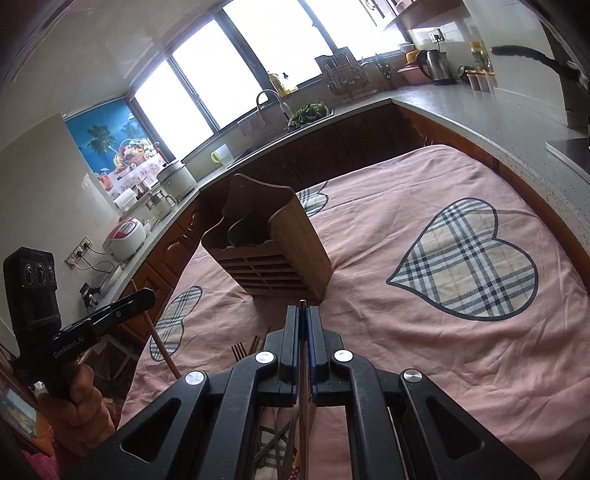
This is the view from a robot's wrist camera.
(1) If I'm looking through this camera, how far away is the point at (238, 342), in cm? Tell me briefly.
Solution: In camera coordinates, the point at (238, 342) has a depth of 32.2 centimeters.
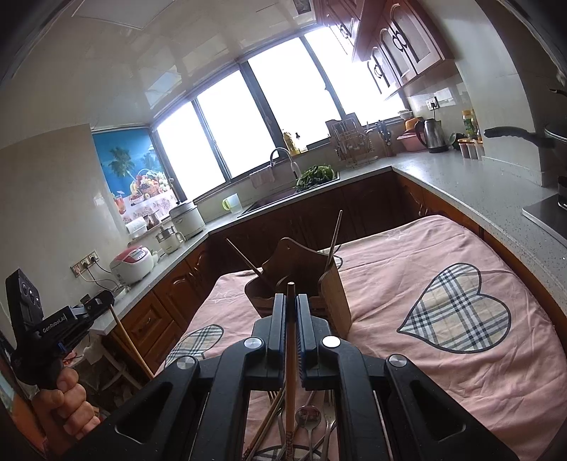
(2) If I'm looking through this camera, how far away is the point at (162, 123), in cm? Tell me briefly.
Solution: In camera coordinates, the point at (162, 123) has a depth of 206.1 centimeters.
